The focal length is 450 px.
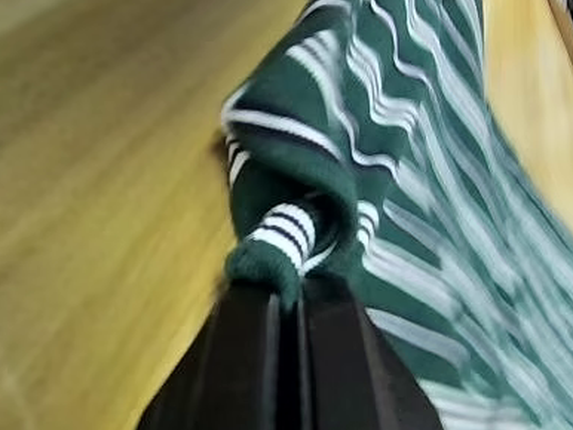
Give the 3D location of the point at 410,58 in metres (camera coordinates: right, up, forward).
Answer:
(0.050, 0.063, 0.185)

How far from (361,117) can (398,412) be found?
0.106 m

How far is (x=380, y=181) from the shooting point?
0.468 feet

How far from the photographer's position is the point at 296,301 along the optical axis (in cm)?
8.2

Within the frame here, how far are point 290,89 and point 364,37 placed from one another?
0.057 meters

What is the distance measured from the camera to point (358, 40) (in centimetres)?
15.7

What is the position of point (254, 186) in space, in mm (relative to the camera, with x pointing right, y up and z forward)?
(-7, 7, 105)

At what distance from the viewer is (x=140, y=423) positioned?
0.195 ft

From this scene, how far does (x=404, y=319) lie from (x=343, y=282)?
0.055 meters

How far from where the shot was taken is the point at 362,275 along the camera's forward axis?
0.120 m

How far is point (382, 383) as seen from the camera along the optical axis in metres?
0.063

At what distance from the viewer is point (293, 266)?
8.8 centimetres

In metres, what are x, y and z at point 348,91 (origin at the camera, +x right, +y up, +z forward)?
(0.020, 0.039, 0.144)

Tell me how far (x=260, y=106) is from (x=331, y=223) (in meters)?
0.033

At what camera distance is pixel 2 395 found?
0.203 ft

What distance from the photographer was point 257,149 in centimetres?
10.6
